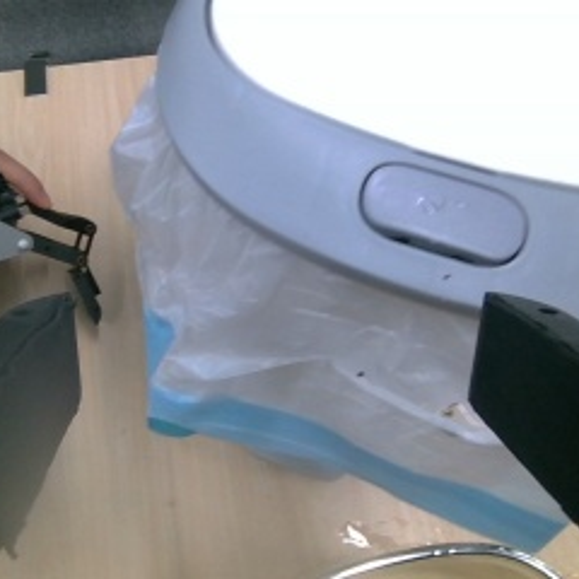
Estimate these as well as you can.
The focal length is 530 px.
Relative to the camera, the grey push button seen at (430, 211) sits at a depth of 0.131 m.
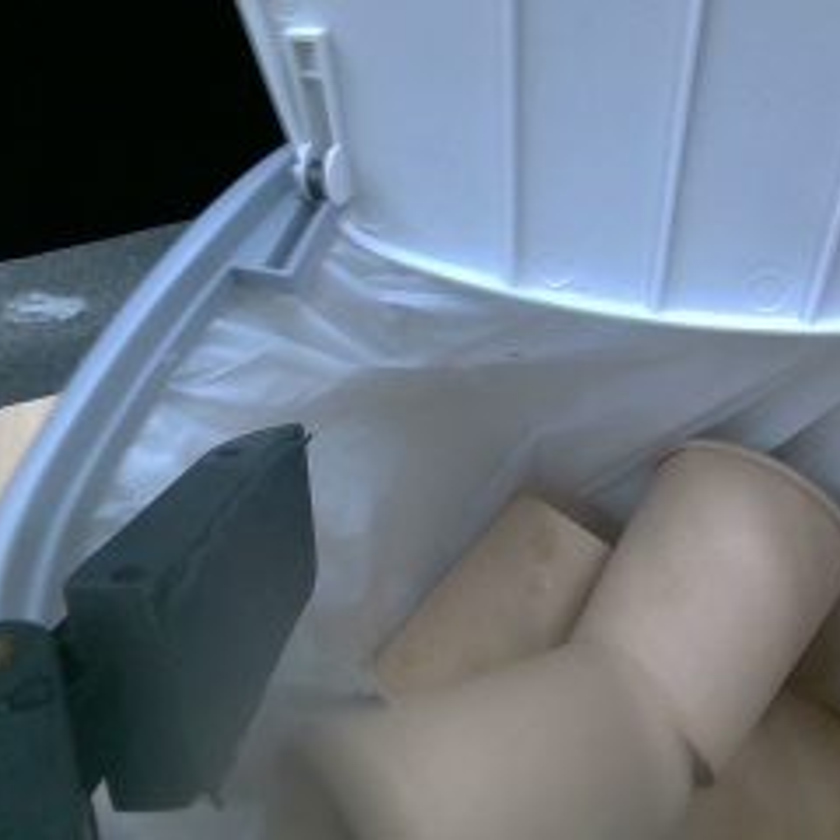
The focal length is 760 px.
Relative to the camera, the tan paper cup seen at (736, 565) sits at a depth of 0.217 m.
